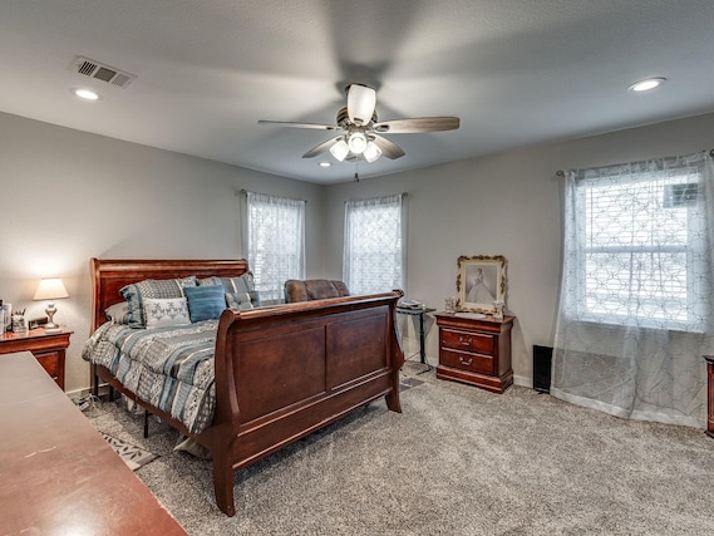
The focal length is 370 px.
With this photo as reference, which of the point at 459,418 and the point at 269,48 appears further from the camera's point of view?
the point at 459,418

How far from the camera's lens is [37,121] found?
3.09 meters

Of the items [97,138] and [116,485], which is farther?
[97,138]

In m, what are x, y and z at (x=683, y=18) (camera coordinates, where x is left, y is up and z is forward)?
(-1.60, 1.23, 1.87)

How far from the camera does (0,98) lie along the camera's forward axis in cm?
266

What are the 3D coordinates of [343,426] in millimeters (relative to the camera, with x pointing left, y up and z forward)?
(118, -1281, 2974)

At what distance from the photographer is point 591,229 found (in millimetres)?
3535

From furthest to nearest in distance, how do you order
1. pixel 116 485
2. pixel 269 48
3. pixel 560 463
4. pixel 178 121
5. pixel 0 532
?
pixel 178 121 > pixel 560 463 > pixel 269 48 > pixel 116 485 > pixel 0 532

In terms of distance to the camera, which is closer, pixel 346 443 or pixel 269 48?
pixel 269 48

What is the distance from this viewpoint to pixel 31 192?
308 cm

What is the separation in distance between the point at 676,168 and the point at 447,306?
237 cm

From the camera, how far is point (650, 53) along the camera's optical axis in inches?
85.5

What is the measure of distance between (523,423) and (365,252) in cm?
295

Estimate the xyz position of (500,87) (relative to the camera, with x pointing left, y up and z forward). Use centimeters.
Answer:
(-98, 124, 256)

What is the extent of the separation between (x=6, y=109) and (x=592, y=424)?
5.43m

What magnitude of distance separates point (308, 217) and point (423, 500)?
4251 millimetres

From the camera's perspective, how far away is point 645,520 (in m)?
1.98

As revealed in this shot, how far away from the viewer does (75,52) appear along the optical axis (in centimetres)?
206

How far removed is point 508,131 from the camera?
3.44 meters

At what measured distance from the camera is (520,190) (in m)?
4.01

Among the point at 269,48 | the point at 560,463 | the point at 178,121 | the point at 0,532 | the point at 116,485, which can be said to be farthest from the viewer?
the point at 178,121

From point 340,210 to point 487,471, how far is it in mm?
4071

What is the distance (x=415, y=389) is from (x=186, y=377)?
2.40 metres
